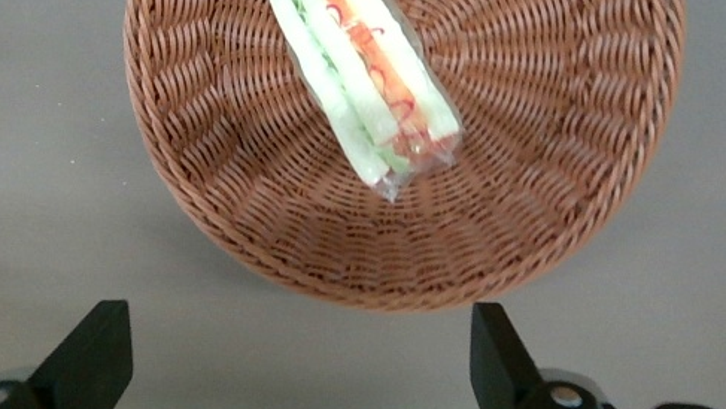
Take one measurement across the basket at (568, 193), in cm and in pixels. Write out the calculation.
True size ≈ 29.0 cm
Edge pixels: (124, 35), (683, 35)
Size in the image = 683 − 124 = 559 px
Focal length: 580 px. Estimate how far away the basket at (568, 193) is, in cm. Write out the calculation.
Depth = focal length × true size / size in the image = 580 × 29.0 / 559 = 30.1 cm
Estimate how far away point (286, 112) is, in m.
0.352
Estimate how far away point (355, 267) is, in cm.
34.5
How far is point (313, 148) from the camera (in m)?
0.356
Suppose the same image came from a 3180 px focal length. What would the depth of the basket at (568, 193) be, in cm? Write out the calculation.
Depth = focal length × true size / size in the image = 3180 × 29.0 / 559 = 165.0 cm
